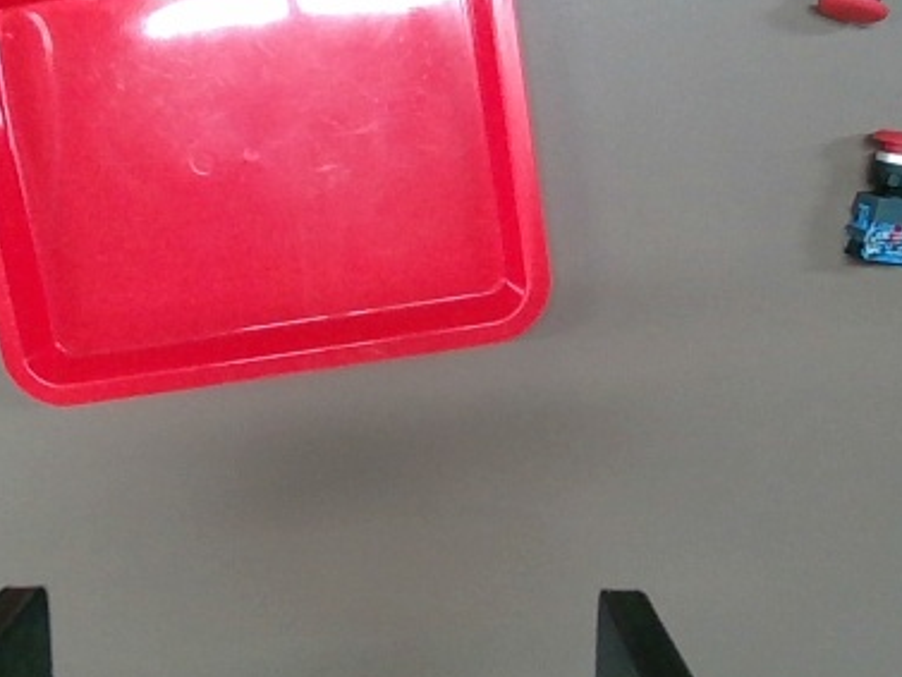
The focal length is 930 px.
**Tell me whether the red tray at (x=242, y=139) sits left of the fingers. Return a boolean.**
True

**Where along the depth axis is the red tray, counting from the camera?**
Roughly 0.556 metres.

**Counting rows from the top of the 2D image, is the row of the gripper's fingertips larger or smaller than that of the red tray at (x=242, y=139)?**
Larger.

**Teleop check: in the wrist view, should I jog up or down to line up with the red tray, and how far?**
Up by 0.099 metres.

